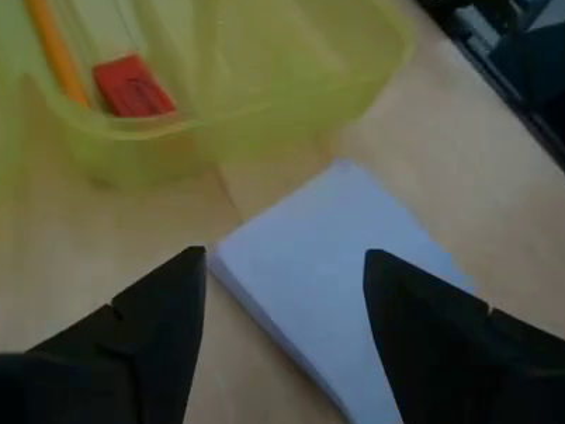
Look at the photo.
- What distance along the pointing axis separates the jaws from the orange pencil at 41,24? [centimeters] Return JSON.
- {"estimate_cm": 10.8}
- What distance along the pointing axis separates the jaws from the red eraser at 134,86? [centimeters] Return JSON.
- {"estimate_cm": 8.2}
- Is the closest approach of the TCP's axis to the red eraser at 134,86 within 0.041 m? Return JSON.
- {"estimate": false}
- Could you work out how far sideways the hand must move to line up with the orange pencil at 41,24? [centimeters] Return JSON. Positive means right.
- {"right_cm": -10.0}
